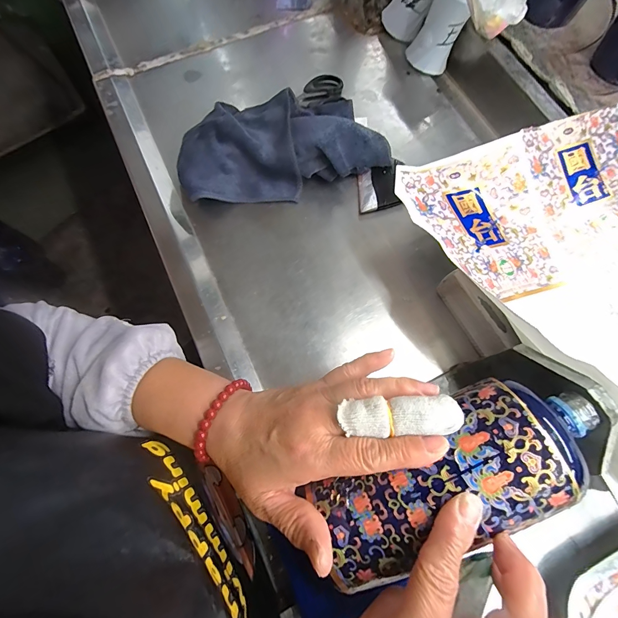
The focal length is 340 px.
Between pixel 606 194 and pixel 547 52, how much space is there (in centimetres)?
23.3

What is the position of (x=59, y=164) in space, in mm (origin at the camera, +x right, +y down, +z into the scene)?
(-933, -540, 1256)

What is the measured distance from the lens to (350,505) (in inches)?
7.97

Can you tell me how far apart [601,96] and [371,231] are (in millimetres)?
335

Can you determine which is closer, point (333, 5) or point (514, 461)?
point (514, 461)

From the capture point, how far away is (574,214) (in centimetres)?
34.0

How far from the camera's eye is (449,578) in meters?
0.167

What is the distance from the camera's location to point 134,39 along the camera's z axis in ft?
2.330

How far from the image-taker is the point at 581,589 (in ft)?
0.878

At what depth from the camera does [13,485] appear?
16.5 cm

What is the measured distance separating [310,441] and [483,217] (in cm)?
26.7

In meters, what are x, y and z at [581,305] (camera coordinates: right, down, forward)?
(0.253, -0.003, 0.312)

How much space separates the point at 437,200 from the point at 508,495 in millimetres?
243

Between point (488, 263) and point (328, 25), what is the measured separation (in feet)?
1.479

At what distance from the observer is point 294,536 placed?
7.57 inches

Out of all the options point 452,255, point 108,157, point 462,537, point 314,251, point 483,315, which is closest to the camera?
point 462,537

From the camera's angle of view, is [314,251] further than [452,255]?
Yes

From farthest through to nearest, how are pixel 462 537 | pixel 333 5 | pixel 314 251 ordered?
pixel 333 5 → pixel 314 251 → pixel 462 537

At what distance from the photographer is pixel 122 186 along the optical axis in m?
1.256

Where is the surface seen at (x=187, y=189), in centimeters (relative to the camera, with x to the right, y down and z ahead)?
(-13.9, -13.6, 38.4)

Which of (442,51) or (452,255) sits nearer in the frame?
(452,255)

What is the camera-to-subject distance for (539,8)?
0.446 metres

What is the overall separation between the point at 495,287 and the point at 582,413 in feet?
0.375
